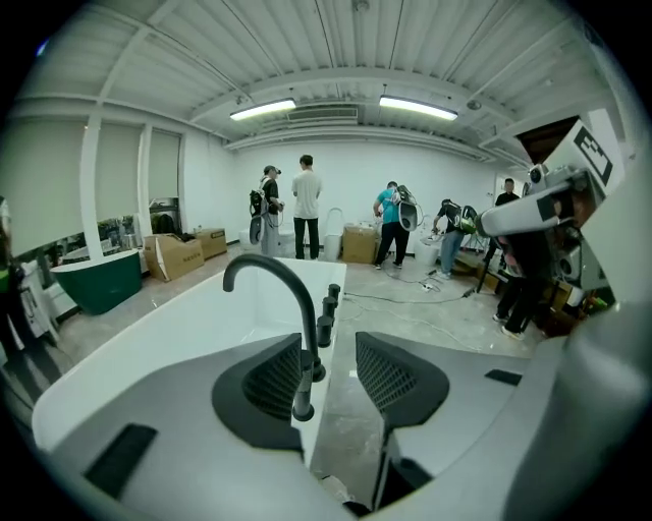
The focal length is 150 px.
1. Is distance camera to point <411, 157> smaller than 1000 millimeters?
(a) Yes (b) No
(b) No
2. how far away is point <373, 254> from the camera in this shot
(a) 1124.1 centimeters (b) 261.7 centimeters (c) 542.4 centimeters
(b) 261.7 centimeters
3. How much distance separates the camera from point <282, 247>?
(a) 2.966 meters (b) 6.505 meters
(a) 2.966 meters
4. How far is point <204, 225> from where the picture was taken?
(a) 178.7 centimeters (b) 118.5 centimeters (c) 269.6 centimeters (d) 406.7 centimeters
(c) 269.6 centimeters
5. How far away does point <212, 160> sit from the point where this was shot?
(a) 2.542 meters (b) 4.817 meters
(a) 2.542 meters
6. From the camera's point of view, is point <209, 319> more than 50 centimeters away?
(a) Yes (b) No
(a) Yes
